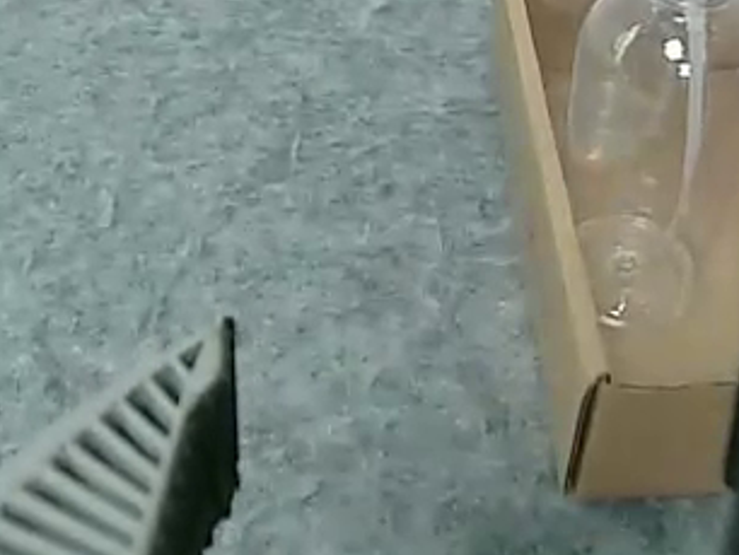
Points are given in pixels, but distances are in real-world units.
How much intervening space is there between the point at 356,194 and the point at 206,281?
61mm

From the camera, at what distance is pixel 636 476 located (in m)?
0.283

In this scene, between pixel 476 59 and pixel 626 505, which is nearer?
pixel 626 505

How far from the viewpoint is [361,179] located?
15.11 inches

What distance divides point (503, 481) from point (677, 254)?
89 mm

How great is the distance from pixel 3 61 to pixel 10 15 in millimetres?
31

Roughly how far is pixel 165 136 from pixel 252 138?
34 mm

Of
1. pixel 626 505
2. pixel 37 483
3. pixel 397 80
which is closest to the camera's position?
pixel 37 483

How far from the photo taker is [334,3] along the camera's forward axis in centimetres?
44.8

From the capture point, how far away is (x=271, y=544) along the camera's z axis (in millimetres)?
300

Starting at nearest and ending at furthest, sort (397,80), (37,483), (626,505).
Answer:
(37,483)
(626,505)
(397,80)

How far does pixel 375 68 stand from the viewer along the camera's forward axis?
420 millimetres

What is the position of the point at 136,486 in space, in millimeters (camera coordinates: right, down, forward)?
(-21, 19, 102)

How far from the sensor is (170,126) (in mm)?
408

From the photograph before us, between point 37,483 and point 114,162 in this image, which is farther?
point 114,162

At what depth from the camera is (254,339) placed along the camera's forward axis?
0.343 metres

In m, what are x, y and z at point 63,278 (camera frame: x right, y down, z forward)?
(-0.103, 0.000, 0.366)

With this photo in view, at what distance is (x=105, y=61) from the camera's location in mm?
436

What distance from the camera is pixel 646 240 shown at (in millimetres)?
332

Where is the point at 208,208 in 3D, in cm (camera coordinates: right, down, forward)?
(-5.6, -2.4, 38.1)

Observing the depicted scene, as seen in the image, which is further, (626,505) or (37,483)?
(626,505)

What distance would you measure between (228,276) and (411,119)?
0.094 metres

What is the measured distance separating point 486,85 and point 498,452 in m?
0.155
